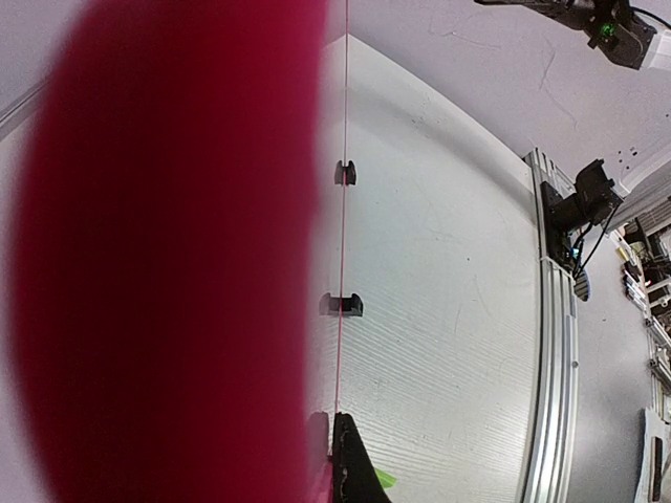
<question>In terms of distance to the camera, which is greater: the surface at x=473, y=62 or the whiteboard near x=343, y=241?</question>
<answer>The surface at x=473, y=62.</answer>
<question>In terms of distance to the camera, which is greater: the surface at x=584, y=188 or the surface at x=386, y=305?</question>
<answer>The surface at x=584, y=188.</answer>
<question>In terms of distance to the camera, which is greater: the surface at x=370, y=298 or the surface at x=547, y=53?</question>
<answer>The surface at x=547, y=53.</answer>
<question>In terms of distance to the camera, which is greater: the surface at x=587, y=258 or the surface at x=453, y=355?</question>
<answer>The surface at x=587, y=258.</answer>
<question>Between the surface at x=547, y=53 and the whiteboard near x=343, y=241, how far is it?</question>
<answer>About 55.5 cm.</answer>
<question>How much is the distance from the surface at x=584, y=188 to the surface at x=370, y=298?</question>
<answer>About 45.2 cm.</answer>
